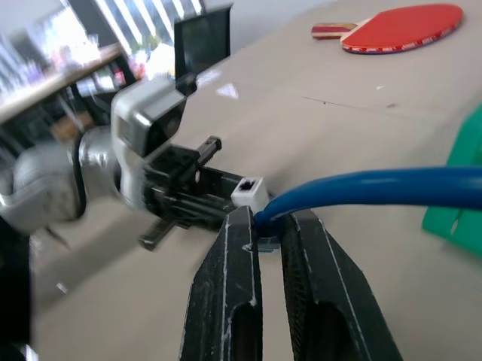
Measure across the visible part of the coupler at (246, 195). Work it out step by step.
Actual size ≈ 2.8 cm
Edges: (230, 195), (269, 195)
Apparent size = 269 − 230 = 39 px
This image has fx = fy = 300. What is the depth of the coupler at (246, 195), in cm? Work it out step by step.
Depth = focal length × actual size / apparent size = 300 × 2.8 / 39 = 21.5 cm
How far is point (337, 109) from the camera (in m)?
0.341
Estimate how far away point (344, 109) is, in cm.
33.5
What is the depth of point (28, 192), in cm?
25.1
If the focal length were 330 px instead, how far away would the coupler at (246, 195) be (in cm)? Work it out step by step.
Depth = focal length × actual size / apparent size = 330 × 2.8 / 39 = 23.7 cm
